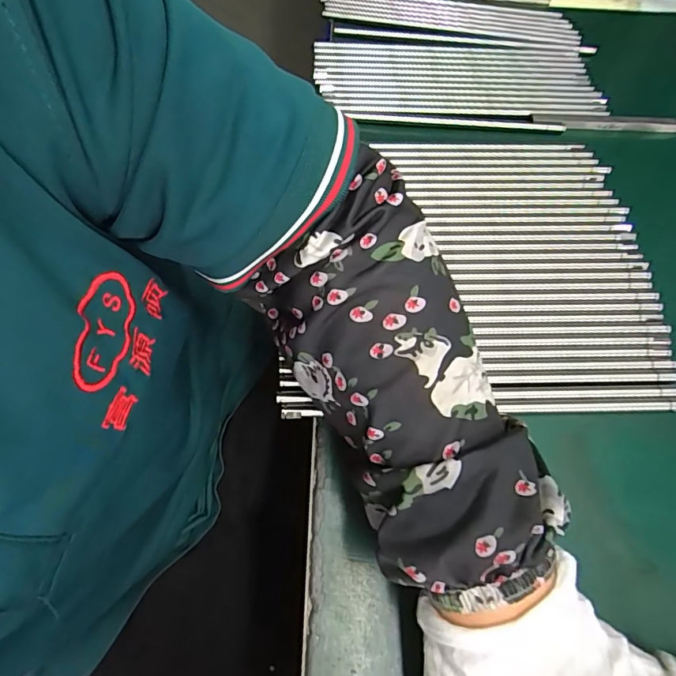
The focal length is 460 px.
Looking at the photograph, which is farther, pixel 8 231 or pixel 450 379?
pixel 450 379

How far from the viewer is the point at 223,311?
0.406 meters

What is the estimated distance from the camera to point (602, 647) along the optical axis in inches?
8.75

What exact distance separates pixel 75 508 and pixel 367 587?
147 millimetres

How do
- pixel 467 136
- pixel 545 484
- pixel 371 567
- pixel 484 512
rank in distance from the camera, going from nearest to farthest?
pixel 484 512 → pixel 545 484 → pixel 371 567 → pixel 467 136

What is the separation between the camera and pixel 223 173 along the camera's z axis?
0.163 m

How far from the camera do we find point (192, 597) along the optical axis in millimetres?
368

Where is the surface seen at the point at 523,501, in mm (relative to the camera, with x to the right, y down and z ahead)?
(72, 63, 198)

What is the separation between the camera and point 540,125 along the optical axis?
0.387 metres

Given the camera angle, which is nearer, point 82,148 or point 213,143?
point 82,148

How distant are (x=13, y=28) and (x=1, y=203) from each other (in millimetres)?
48

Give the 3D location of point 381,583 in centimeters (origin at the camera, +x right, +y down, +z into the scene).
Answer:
(2.0, 12.3, 25.1)

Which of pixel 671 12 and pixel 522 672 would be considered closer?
pixel 522 672

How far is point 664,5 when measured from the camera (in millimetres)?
473

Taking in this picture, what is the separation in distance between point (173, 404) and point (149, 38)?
0.196 metres

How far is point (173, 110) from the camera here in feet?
0.479

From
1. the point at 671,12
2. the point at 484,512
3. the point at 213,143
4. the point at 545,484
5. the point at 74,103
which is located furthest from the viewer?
the point at 671,12

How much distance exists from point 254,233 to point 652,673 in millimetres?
255

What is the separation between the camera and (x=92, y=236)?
158mm

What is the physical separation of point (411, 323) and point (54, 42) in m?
0.156

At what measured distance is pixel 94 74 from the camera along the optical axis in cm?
12.5

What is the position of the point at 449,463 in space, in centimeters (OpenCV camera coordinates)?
(4.3, 4.8, 19.2)

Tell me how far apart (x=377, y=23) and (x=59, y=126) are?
1.294 ft
